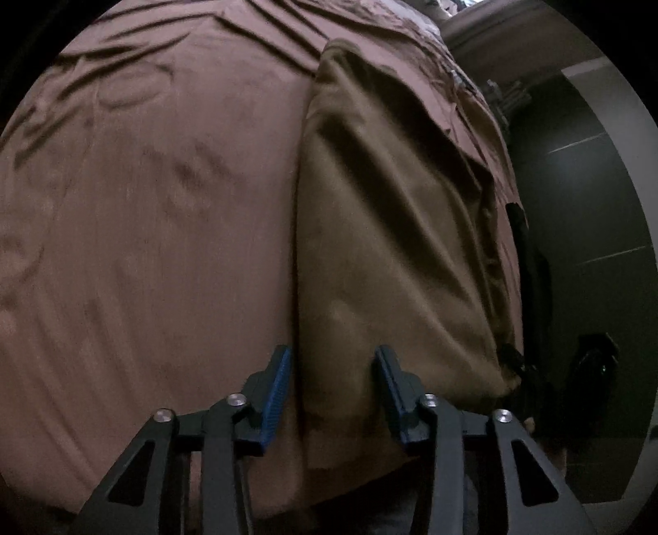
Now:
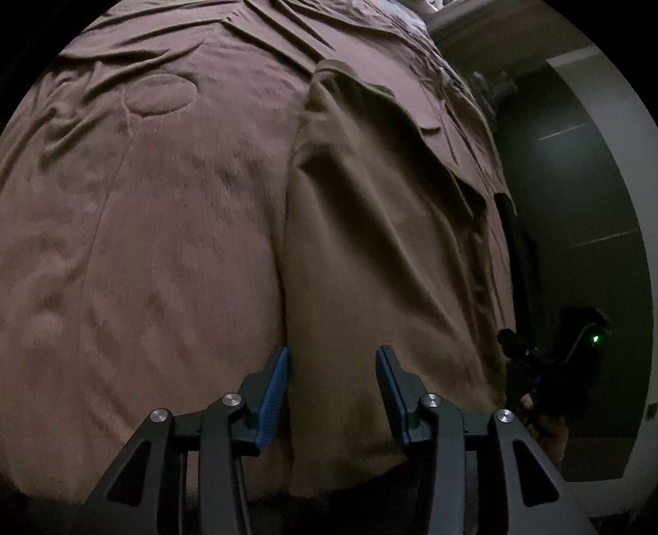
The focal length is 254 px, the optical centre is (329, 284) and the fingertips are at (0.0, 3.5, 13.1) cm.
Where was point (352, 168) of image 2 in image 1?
[365, 137]
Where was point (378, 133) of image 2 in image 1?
[388, 110]
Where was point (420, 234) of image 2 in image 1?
[433, 202]
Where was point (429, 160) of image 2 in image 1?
[439, 141]
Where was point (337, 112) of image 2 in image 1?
[348, 85]
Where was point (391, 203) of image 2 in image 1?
[404, 171]
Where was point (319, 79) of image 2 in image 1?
[328, 56]
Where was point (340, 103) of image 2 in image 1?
[351, 77]
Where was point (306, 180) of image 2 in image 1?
[320, 144]
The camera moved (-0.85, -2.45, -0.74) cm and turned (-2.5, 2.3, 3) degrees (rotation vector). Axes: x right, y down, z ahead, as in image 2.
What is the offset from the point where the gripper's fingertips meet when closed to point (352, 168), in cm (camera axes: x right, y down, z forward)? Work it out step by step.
Match in image 1: (365, 137)
Lens distortion: too large to triangulate
Depth by eye ~ 14.6 cm
Right of the camera ~ 1.4 cm
Down from the camera ~ -7.2 cm
Offset = (right, down, depth) - fingertips = (1.4, -7.2, 14.6) - (0.0, 3.5, 13.1) = (1.4, -10.7, 1.5) cm
Between the fingers? no
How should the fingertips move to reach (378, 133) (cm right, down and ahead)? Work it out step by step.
Match in image 1: (388, 110)
Lens distortion: too large to triangulate
Depth by eye ~ 19.3 cm
Right of the camera ~ 4.3 cm
Down from the camera ~ -13.4 cm
Offset = (right, down, depth) - fingertips = (4.3, -13.4, 19.3) - (0.0, 3.5, 13.1) = (4.3, -16.9, 6.2) cm
Between the fingers? no
